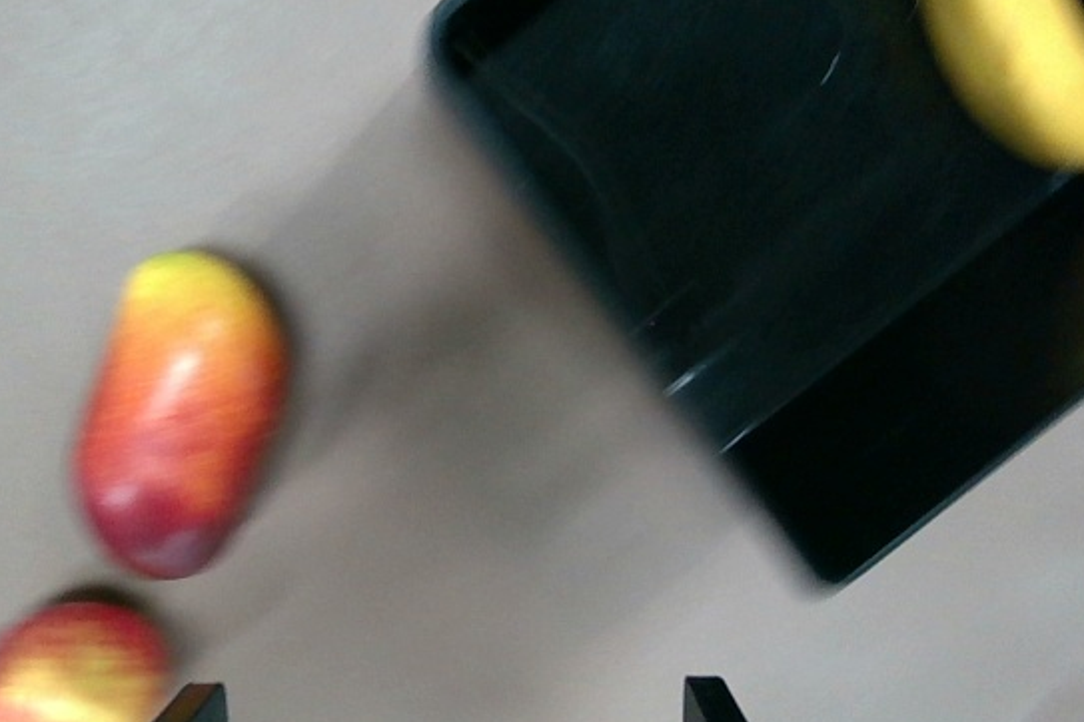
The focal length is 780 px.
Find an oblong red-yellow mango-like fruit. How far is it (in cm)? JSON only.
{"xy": [190, 387], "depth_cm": 25.6}
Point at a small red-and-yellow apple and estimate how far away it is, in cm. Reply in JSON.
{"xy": [66, 687], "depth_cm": 28.0}
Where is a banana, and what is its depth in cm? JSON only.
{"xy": [1029, 62], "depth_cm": 29.6}
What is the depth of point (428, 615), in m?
0.370
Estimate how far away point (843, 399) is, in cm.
35.0
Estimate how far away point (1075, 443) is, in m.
0.423
